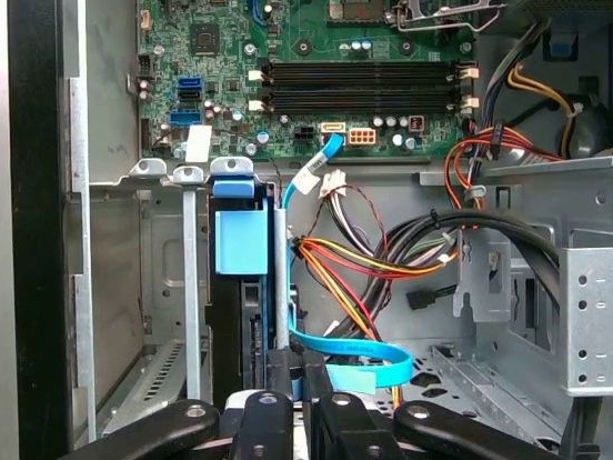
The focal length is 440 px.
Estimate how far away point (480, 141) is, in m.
0.286
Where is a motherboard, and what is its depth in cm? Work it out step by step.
Position in the image: (275, 45)
Endpoints: (138, 43), (473, 43)
Size in pixels = 473 - 138 = 335 px
Real size ~ 24.2 cm
Depth = focal length * real size / size in pixels = 440 * 24.2 / 335 = 31.8 cm
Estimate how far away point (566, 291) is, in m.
0.175
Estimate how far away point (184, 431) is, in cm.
9.8
